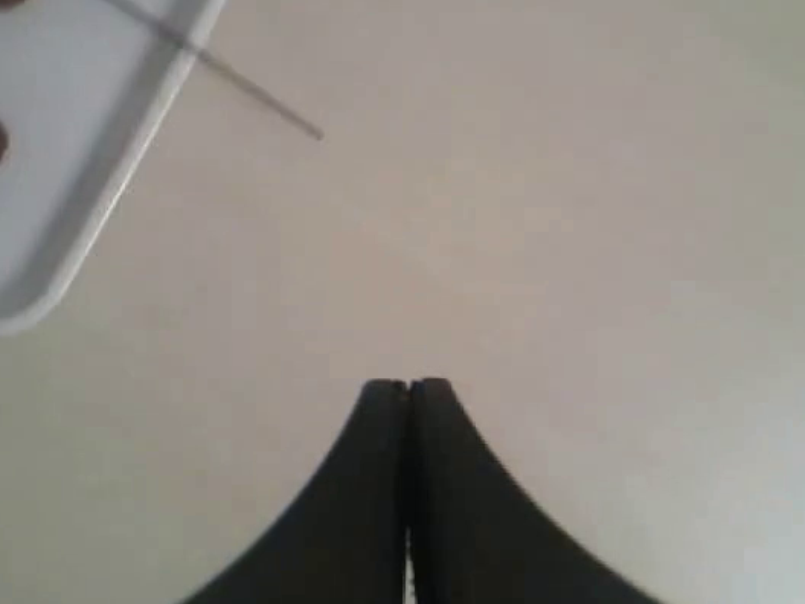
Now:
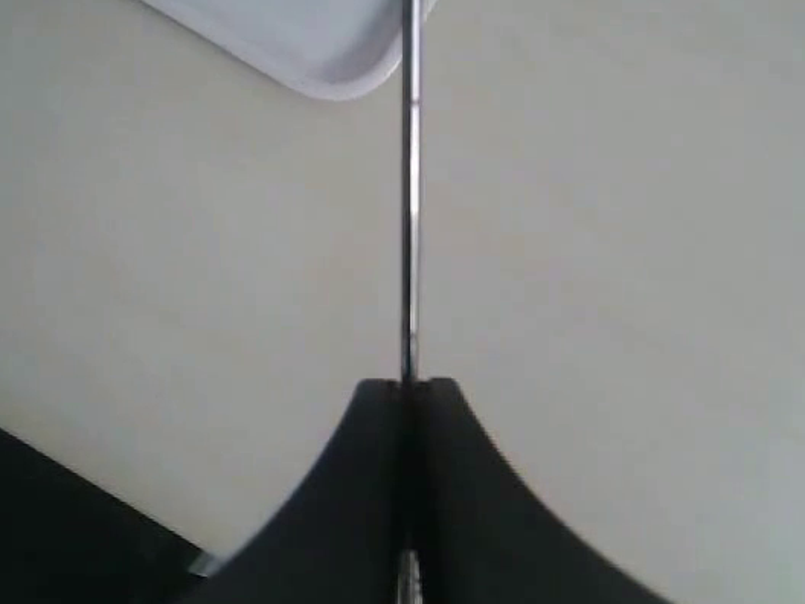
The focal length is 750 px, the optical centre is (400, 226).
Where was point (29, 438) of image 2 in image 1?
out of view
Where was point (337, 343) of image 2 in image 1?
[4, 593]
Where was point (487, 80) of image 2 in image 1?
[158, 311]
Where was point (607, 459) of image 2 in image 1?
out of view
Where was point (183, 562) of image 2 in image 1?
out of view
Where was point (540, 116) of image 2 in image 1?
[214, 345]
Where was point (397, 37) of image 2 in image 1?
[59, 271]
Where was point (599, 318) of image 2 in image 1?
hidden
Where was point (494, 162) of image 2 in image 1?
[168, 393]
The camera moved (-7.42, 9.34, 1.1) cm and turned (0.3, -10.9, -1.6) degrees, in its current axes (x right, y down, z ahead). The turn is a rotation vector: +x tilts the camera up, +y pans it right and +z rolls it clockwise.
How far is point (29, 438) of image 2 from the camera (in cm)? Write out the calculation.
In image 1: out of view, so can't triangulate
Estimated depth ≈ 31.6 cm
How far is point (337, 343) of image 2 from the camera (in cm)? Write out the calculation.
In image 1: (4, 593)
Lens distortion: small
Without the rotation = (4, 593) rotated by (-0.3, 10.9, 1.6) degrees = (162, 561)
Shift in y = 561 - 343 = 218 px
Pixels from centre = 561 - 226 = 335 px
Depth = (focal length * move down - pixels from centre * move ahead) / shift = (750 * 9.34 - 335 * 1.1) / 218 = (7005 - 368.5) / 218 = 6636.5 / 218 = 30.4 cm
